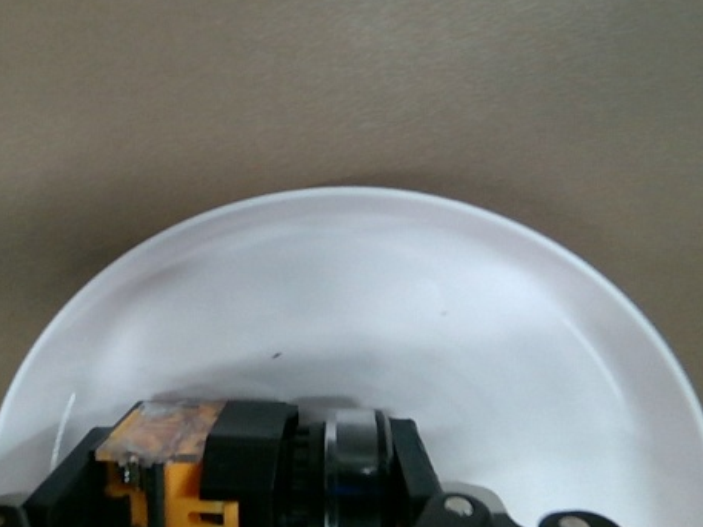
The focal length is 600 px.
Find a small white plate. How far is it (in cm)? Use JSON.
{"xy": [420, 308], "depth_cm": 15.0}
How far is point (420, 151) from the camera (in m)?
0.150
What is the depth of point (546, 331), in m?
0.148
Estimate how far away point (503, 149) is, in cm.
15.0
